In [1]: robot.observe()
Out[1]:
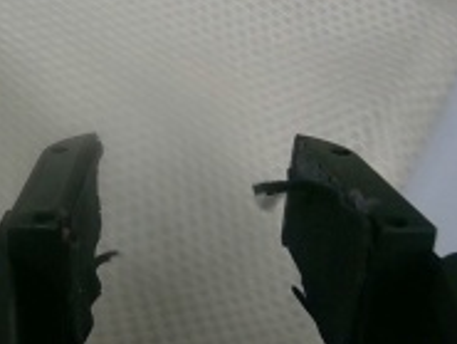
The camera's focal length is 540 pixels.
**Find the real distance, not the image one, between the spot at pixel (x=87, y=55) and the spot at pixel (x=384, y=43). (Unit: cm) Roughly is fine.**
11 centimetres.

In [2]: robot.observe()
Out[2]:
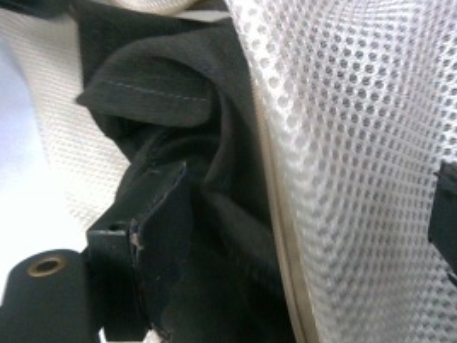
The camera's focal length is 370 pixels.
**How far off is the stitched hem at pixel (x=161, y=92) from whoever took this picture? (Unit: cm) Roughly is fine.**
17 centimetres.

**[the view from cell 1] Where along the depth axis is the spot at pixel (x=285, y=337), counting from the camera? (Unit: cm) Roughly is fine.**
13 centimetres.

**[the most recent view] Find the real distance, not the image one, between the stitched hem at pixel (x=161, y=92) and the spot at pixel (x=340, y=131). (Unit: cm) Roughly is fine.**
10 centimetres.

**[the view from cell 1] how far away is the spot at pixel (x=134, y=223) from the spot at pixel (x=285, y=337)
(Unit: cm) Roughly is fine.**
5 centimetres.

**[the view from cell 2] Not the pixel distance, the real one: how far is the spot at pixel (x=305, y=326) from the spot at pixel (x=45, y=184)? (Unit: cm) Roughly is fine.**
21 centimetres.

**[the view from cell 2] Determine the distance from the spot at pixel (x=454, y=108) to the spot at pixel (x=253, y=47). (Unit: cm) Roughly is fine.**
8 centimetres.

